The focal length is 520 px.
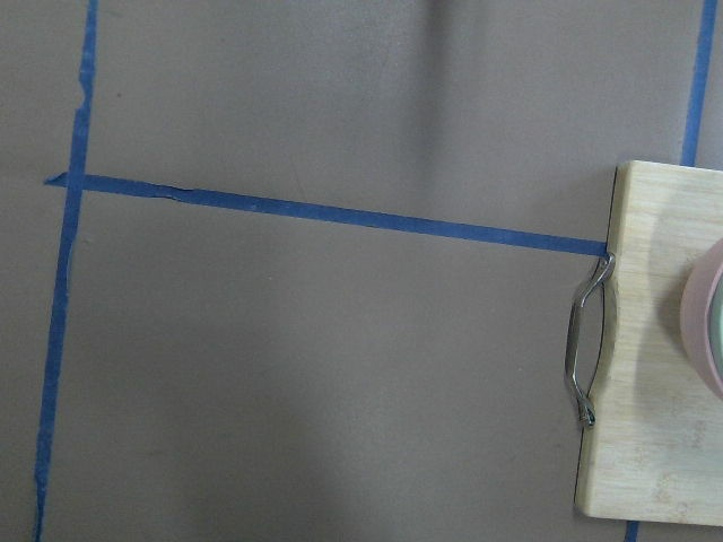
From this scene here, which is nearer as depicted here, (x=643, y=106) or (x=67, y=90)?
(x=67, y=90)

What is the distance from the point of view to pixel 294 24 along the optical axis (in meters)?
0.34

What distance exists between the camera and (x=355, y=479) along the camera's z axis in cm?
35.1

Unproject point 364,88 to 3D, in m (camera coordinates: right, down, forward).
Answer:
(0.001, -0.118, 0.341)

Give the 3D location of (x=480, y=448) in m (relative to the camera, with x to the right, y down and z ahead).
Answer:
(0.080, 0.122, 0.356)

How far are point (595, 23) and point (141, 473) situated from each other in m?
0.42

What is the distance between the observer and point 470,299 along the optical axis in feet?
1.15

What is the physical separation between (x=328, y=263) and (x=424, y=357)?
9.0 centimetres

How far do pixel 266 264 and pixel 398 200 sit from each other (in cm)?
9.7

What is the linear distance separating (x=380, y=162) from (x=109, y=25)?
192mm

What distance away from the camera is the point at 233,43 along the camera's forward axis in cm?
33.5

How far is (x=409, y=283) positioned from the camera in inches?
13.70

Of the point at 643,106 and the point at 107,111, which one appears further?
the point at 643,106

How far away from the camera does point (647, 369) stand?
345 millimetres

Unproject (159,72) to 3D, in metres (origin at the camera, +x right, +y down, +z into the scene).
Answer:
(-0.129, -0.125, 0.332)

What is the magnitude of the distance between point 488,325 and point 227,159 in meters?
0.20

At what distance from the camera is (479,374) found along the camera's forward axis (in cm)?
35.4

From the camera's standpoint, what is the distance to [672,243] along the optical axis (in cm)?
34.2

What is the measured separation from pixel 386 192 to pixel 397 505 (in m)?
0.21

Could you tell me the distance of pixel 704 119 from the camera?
35.7 cm
